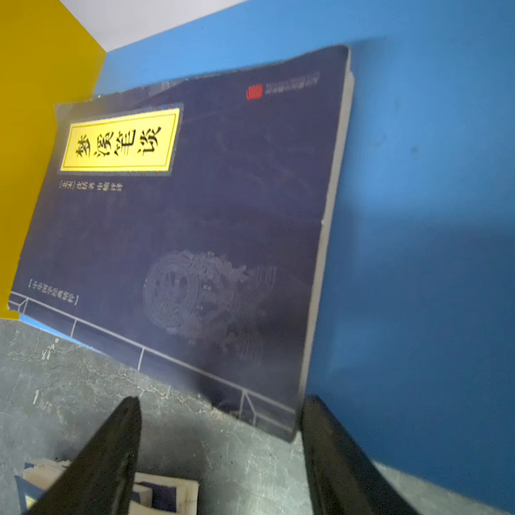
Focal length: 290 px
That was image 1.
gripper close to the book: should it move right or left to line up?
left
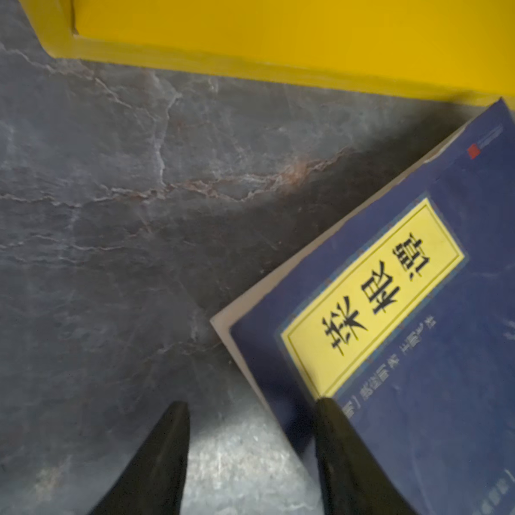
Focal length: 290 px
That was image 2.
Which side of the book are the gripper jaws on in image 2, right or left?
left
